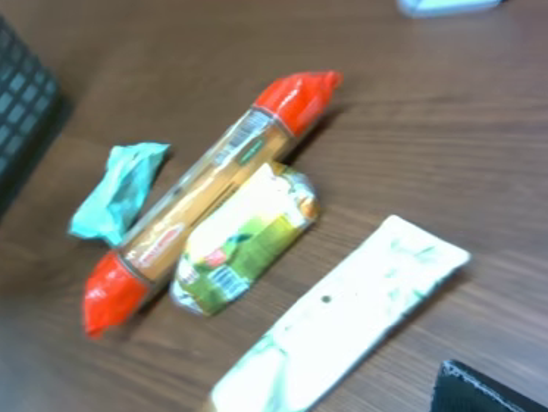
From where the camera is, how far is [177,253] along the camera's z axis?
41.2 cm

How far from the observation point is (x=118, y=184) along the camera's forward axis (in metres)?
0.495

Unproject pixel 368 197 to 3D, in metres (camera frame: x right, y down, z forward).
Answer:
(0.074, -0.006, 0.405)

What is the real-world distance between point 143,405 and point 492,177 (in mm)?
330

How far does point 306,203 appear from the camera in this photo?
39.6 centimetres

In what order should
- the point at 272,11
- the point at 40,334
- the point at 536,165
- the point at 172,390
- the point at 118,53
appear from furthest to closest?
1. the point at 118,53
2. the point at 272,11
3. the point at 40,334
4. the point at 172,390
5. the point at 536,165

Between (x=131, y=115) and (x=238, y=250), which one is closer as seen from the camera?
(x=238, y=250)

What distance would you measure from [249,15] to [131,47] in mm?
204

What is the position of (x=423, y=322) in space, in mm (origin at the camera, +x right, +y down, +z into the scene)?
(99, 79, 340)

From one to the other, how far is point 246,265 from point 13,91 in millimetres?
422

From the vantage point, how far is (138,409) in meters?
0.393

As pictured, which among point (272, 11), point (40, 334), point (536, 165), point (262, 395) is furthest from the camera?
point (272, 11)

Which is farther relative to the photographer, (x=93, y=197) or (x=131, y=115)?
(x=131, y=115)

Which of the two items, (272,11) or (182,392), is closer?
(182,392)

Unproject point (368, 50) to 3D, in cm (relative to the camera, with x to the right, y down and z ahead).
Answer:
(8.9, -15.1, 48.5)

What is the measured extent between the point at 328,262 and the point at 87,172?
0.357 m

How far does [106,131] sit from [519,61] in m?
0.462

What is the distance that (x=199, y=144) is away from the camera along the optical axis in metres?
0.521

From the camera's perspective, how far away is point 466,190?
0.374 meters

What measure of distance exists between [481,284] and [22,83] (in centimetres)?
57.7

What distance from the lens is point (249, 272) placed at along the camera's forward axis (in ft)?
1.316

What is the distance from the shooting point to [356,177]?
419 millimetres

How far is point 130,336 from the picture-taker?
43.4 centimetres
